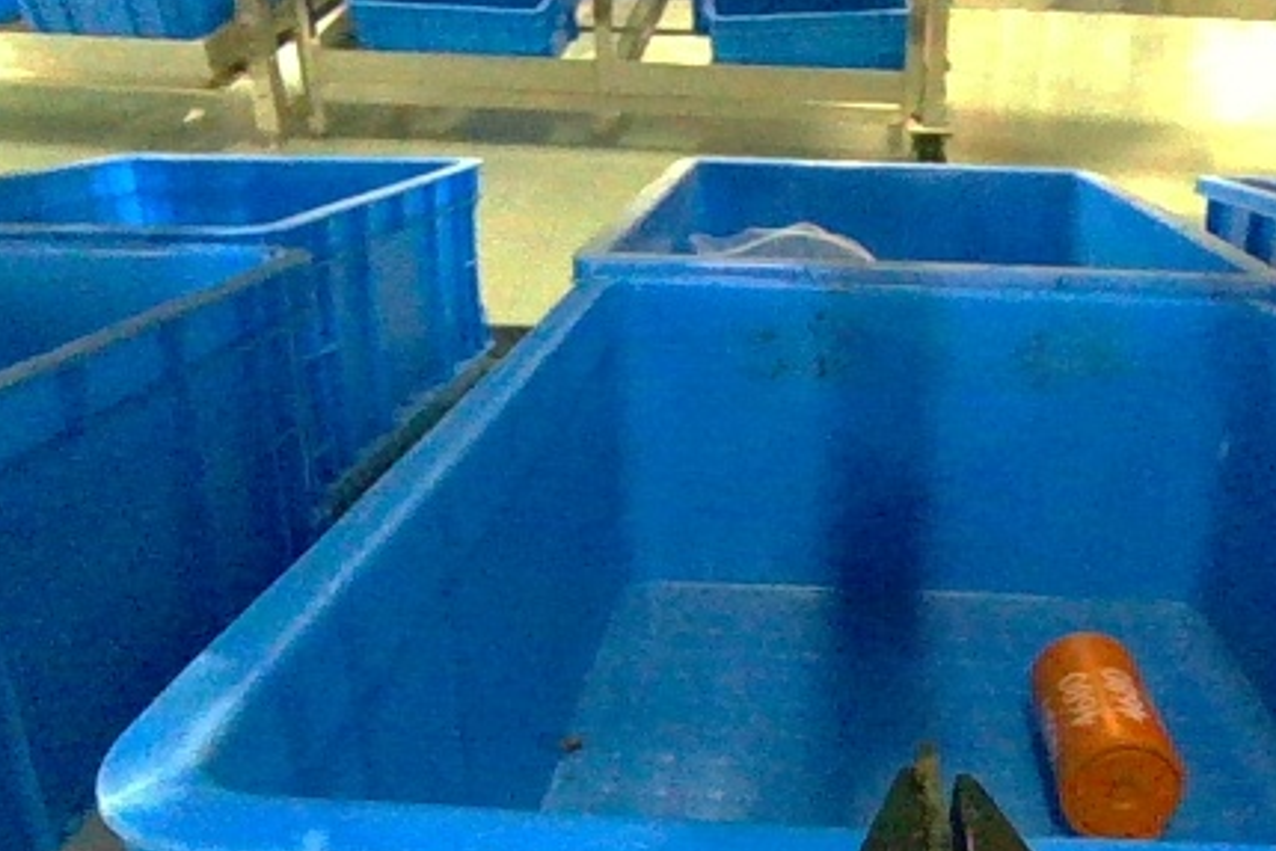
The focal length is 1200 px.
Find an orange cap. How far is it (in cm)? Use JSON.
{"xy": [1105, 727], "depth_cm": 41.3}
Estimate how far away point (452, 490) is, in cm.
32.0
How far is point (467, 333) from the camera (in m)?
0.968
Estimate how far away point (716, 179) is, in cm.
98.9
